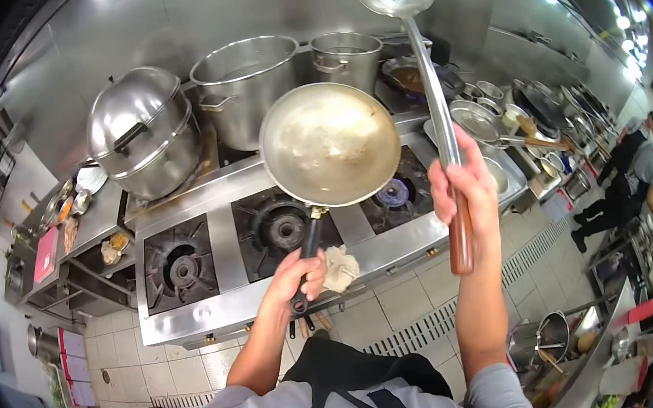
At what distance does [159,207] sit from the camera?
2.591ft

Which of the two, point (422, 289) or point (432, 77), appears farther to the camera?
point (422, 289)

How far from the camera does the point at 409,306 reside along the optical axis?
132.8cm

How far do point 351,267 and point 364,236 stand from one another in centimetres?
21.6

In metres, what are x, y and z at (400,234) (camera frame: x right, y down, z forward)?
(0.236, 0.098, 0.753)

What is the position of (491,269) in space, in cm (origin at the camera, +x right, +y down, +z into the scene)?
(21.7, 8.4, 25.7)

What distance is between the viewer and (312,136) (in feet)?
1.829

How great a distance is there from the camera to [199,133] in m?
0.792

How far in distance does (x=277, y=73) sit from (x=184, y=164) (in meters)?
0.442

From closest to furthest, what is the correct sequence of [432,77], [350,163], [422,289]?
[432,77] → [350,163] → [422,289]

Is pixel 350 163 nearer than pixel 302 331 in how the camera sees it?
Yes

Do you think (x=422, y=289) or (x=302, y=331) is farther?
(x=422, y=289)

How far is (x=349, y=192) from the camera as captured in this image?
0.469 metres

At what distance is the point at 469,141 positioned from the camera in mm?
257

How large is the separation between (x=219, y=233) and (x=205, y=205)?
14.8 cm

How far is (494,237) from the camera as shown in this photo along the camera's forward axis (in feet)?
0.792

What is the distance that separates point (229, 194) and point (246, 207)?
0.360 ft

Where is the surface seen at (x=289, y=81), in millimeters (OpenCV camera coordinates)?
(-121, -393, 707)

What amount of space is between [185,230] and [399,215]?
74.9cm

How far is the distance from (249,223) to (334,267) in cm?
31.9

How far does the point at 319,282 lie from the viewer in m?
0.376

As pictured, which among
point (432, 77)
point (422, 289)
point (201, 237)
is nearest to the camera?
point (432, 77)

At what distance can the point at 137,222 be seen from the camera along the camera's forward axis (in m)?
0.778
